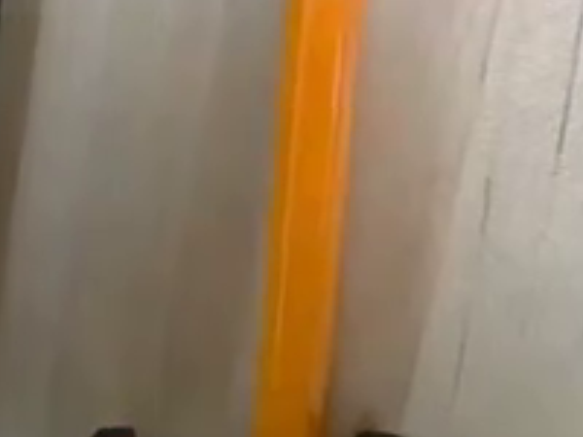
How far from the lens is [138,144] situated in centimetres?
8.6

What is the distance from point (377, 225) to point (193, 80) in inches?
0.84

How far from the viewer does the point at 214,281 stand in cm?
8.8

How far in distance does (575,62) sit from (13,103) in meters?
0.049

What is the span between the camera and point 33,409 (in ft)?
0.289

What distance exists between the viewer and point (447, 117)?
0.287 ft

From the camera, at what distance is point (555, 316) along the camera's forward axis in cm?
8.9

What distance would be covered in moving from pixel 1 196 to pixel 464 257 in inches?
1.68

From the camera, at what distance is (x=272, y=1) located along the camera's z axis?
8.6 cm

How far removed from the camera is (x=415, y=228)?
0.089m

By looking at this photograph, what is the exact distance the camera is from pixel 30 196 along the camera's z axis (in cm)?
8.6

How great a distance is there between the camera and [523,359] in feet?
0.295

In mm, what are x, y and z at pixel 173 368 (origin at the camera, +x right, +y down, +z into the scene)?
(-11, 14, 89)

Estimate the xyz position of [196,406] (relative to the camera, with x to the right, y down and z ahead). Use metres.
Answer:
(-0.009, 0.018, 0.090)

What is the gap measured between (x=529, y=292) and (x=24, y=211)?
47 mm

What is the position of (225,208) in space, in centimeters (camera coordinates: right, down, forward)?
(-0.6, -0.1, 8.8)
